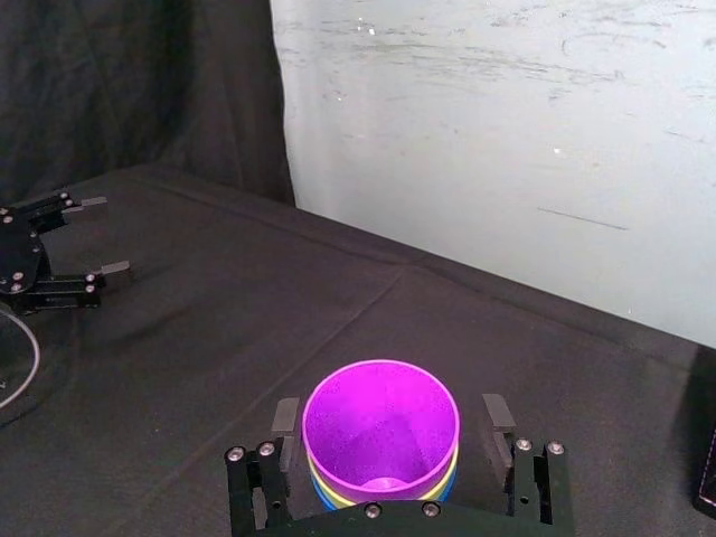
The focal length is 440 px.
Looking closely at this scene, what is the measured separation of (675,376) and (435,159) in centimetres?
49.7

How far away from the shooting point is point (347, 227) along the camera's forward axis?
53.5 cm

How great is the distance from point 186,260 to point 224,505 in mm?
304

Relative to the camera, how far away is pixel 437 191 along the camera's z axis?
2.472 feet

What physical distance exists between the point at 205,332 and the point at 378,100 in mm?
525

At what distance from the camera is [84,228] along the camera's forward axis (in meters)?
0.576

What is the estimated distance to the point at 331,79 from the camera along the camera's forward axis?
79.2 cm

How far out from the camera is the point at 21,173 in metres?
0.659

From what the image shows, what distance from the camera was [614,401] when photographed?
30.4 cm

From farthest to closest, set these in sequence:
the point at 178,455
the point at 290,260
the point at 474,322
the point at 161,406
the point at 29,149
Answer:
the point at 29,149 → the point at 290,260 → the point at 474,322 → the point at 161,406 → the point at 178,455

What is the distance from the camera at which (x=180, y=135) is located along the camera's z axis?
0.800 meters

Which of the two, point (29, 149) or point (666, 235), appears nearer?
point (666, 235)

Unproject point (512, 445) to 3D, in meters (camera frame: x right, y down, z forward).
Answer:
(0.053, 0.060, 0.154)

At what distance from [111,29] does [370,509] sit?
77.8cm

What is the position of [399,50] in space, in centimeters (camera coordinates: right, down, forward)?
(5.8, -34.8, 67.8)

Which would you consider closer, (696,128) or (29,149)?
(696,128)

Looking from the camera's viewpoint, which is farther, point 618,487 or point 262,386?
point 262,386

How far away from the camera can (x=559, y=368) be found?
332 mm

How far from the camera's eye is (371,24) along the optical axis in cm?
68.7

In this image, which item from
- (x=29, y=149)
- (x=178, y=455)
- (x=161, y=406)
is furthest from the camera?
(x=29, y=149)

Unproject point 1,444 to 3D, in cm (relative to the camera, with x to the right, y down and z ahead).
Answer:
(-25.0, 11.7, 30.3)

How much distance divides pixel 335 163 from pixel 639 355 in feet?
2.221

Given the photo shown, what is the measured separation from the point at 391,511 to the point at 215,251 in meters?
0.438
